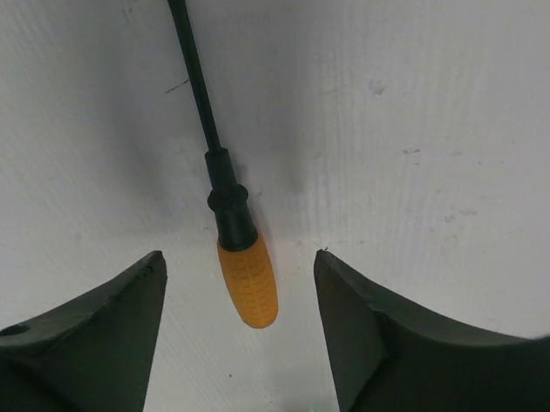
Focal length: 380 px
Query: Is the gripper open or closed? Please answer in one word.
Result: Open
Query: what is distance of the spot at pixel (229, 210) to the camera
(Unit: centimetres)
Result: Somewhere near 14.9 cm.
Query: Please tell me the depth of the spot at (304, 248) as seen from the camera. (Unit: centimetres)
Result: 18.7 cm.
Query: please estimate depth for the spot at (239, 305)
(Unit: centimetres)
Result: Roughly 17.9 cm from the viewpoint.
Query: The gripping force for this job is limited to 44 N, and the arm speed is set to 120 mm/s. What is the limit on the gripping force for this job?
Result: The gripping force is limited to 44 N.
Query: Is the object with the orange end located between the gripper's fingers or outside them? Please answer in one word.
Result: Between
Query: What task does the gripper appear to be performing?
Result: Reaching to grasp a handled tool
Query: Find the difference in distance from the camera, the spot at (42, 218) versus the spot at (444, 34). (Unit: centimetres)
Result: It's 3.2 cm farther away.
